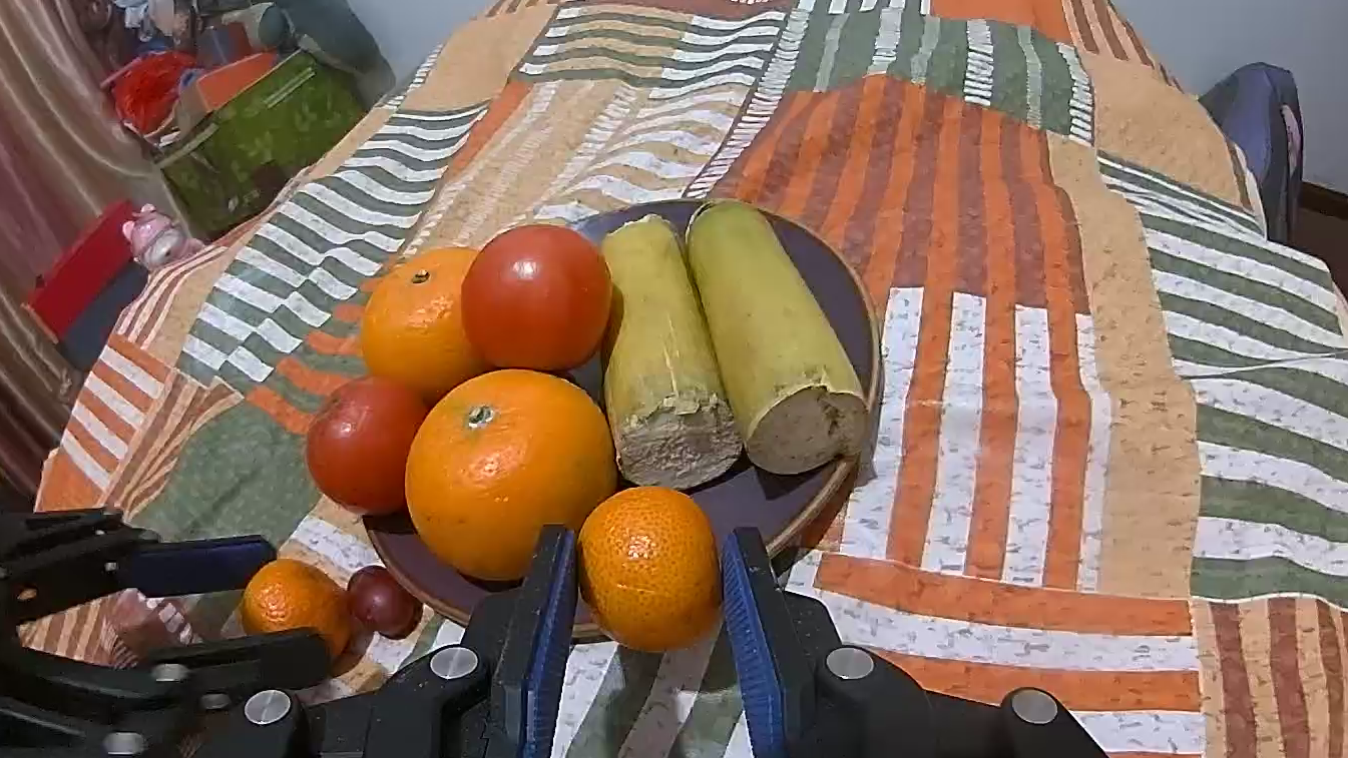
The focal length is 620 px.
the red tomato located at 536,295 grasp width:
4.6 centimetres
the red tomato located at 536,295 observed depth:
17.5 centimetres
